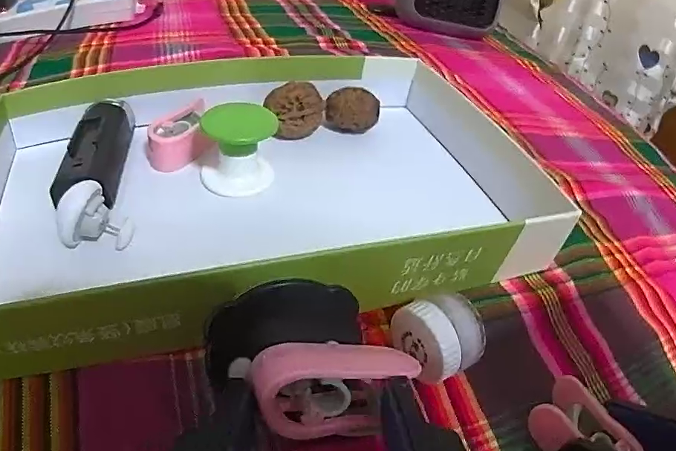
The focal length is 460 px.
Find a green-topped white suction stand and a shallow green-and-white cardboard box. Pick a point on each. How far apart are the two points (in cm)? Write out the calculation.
Green-topped white suction stand: pixel (240, 172), depth ≈ 19.3 cm
Shallow green-and-white cardboard box: pixel (426, 203), depth ≈ 21.1 cm
Offset in the image plane ≈ 8.5 cm
Depth offset = 21.1 - 19.3 = 1.8 cm
Distance = √(offset in the image plane² + depth offset²) = √(8.5² + 1.8²) = 8.7 cm
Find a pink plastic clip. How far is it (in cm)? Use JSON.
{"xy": [553, 424], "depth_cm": 12.7}
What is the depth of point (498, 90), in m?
0.33
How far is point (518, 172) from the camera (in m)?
0.20
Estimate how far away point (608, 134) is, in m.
0.32
